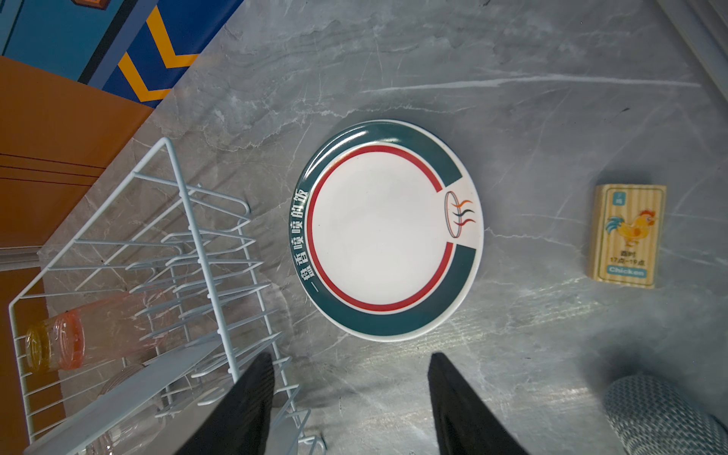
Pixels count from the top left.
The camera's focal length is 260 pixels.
<question>What move in the gripper's own frame would carry the fingertips to the chicken card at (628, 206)?
(A) left: 173 millimeters, then up: 23 millimeters, then forward: 83 millimeters
(B) right: 173 millimeters, then up: 23 millimeters, then forward: 83 millimeters
(C) right: 173 millimeters, then down: 23 millimeters, then forward: 83 millimeters
(D) left: 173 millimeters, then down: 23 millimeters, then forward: 83 millimeters</question>
<answer>B</answer>
<question>Am I, at my fingertips, closer than 86 millimeters to the plate at (385, 222)?
(A) No
(B) Yes</question>
<answer>A</answer>
